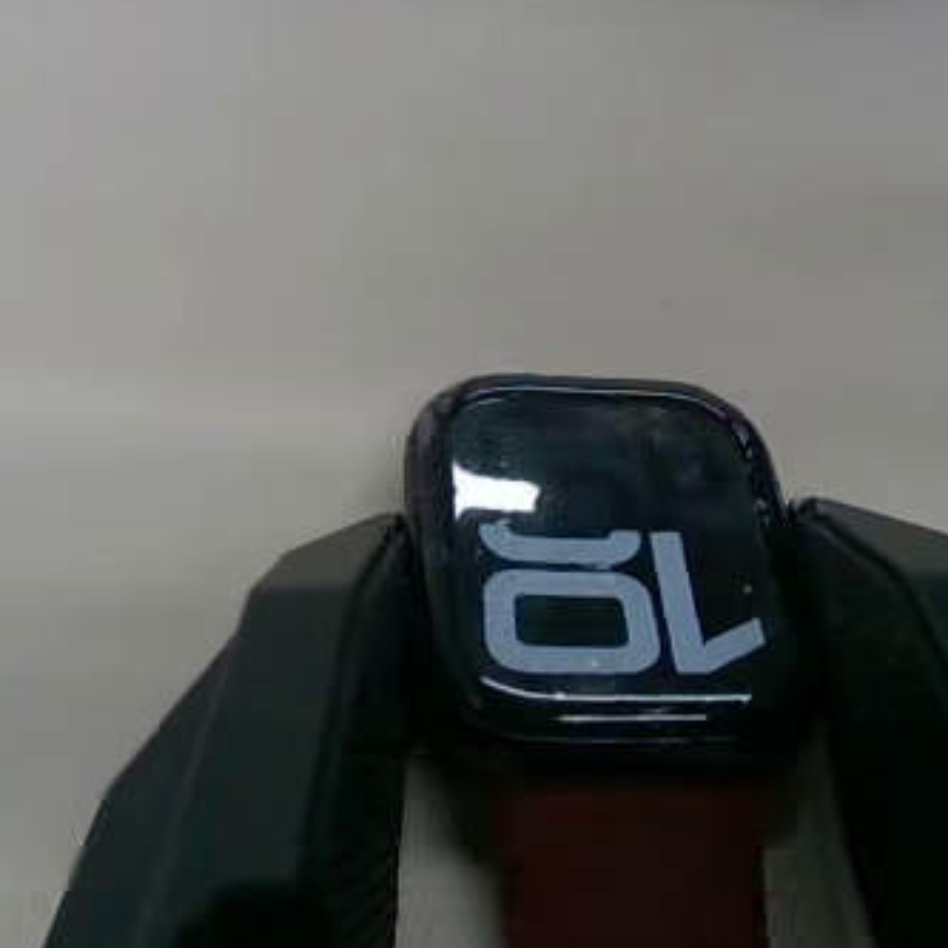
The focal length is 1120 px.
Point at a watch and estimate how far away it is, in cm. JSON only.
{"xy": [616, 678], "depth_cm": 8.6}
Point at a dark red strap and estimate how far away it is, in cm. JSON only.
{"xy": [633, 883], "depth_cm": 8.5}
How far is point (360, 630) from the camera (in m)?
0.08
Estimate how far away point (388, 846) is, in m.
0.08
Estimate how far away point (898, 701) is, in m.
0.07
